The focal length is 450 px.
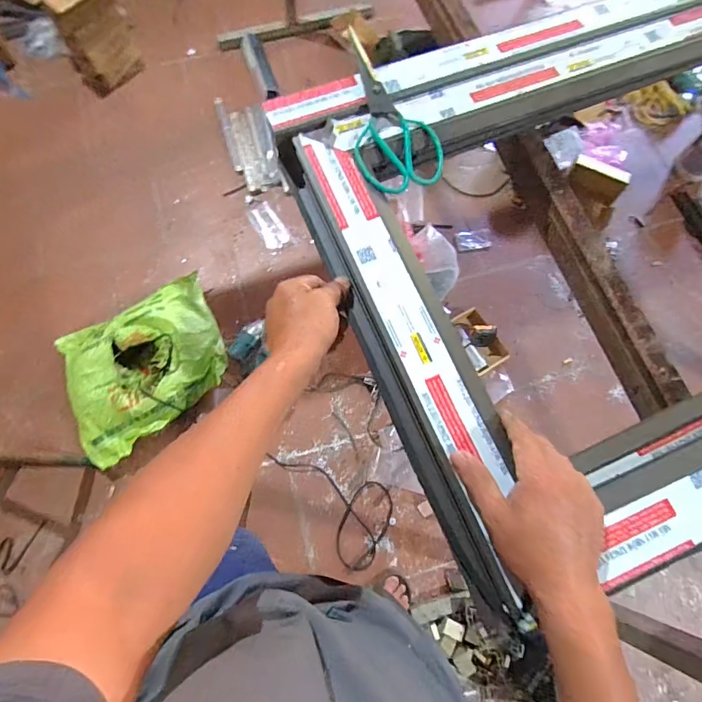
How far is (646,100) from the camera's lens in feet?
5.416

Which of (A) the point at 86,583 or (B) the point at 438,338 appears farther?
(B) the point at 438,338

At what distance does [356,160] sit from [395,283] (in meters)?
0.155

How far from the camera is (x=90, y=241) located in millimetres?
1527

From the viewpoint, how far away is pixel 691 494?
405 millimetres

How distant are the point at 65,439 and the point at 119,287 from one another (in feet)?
1.653

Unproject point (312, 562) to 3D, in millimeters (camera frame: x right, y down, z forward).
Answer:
(-102, 569, 1206)

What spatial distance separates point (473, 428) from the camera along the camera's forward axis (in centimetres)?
41.9

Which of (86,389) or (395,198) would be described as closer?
(86,389)

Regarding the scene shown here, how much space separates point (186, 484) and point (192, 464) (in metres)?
0.015

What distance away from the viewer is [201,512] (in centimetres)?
31.2

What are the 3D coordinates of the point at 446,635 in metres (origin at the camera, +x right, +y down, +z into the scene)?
(0.242, 0.721, 1.139)

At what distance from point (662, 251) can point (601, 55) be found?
117.3cm

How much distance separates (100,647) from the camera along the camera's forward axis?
228 mm

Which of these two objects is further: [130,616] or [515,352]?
[515,352]

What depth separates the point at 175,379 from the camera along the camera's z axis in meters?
1.248

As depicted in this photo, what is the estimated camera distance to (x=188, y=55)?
1820 millimetres

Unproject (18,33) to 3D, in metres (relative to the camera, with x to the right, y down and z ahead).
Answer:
(-1.276, -1.218, 1.722)

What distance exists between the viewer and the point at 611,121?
1.645 meters

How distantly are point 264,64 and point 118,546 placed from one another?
191.8cm

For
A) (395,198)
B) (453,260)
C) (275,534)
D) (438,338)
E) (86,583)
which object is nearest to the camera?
(86,583)

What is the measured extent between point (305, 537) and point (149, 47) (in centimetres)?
190.1

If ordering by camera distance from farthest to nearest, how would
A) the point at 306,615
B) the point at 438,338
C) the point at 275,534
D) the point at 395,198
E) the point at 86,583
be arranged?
1. the point at 395,198
2. the point at 275,534
3. the point at 438,338
4. the point at 306,615
5. the point at 86,583
